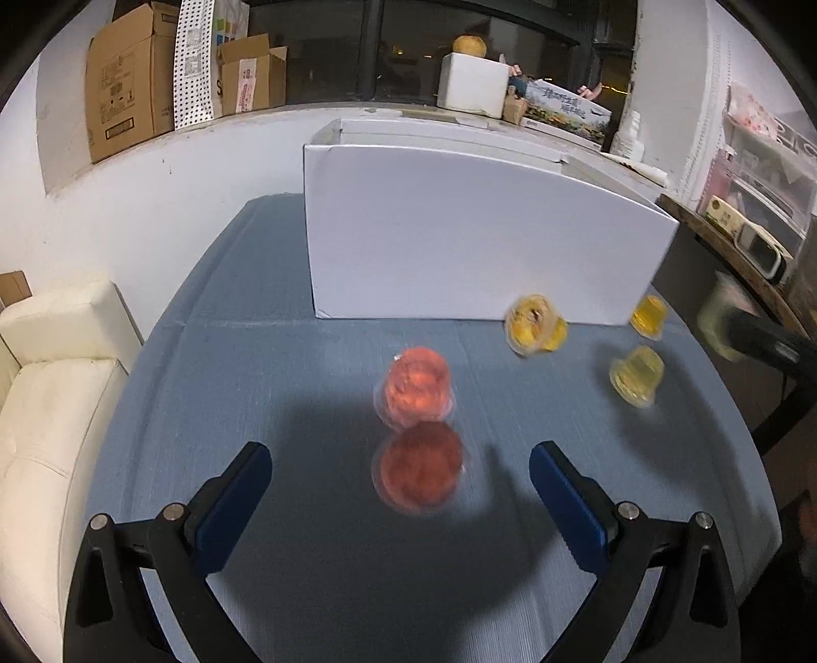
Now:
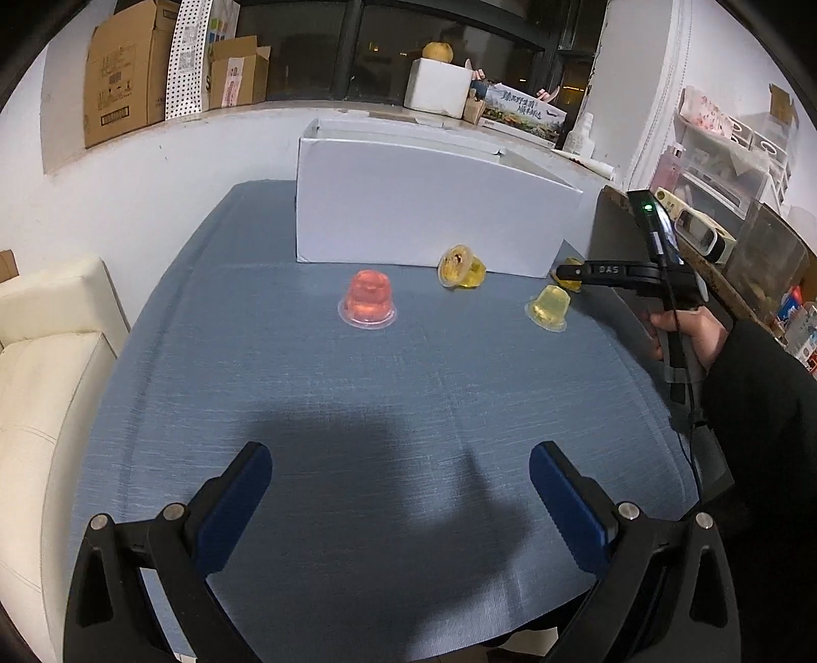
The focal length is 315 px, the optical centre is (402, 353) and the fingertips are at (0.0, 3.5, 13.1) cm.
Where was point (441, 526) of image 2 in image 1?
out of view
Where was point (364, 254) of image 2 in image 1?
[407, 306]
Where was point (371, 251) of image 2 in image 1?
[417, 301]
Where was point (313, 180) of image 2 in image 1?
[327, 200]
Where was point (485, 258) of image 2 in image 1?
[564, 309]
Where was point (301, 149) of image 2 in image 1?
[306, 159]
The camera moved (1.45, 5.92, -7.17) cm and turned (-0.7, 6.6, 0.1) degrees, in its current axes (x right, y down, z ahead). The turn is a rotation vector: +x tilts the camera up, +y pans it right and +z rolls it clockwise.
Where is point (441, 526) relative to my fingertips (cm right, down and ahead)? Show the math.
Match in image 1: out of view, so can't triangulate
Depth by eye ≈ 14.4 cm
Right of the camera ≈ 2.0 cm
Down from the camera ≈ 9.0 cm
From the fingertips = (right, down, depth) - fingertips = (2.0, 9.0, 14.4) - (0.0, 3.5, 13.1) = (2.0, 5.5, 1.3) cm
Between the fingers? no
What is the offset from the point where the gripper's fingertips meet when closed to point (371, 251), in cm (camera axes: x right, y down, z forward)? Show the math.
Match in image 1: (417, 301)
Lens distortion: too large to triangulate
Depth by eye ≈ 28.5 cm
Right of the camera ≈ -2.9 cm
Down from the camera ≈ -9.6 cm
From the fingertips = (right, down, depth) - fingertips = (-2.9, -9.6, 28.5) - (0.0, 3.5, 13.1) = (-2.9, -13.1, 15.4) cm
Between the fingers? no
